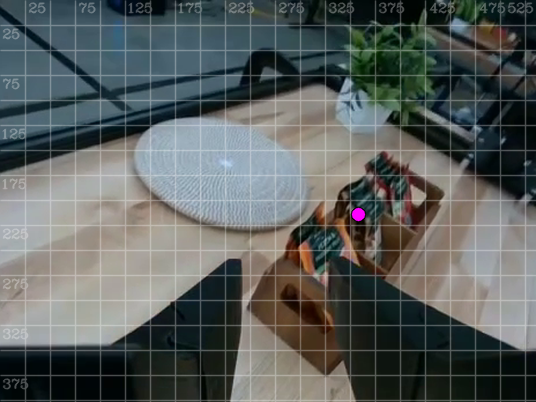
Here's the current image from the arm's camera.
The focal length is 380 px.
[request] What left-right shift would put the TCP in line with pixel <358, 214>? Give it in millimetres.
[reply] right: 78 millimeters
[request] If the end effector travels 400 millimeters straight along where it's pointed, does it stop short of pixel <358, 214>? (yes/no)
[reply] no
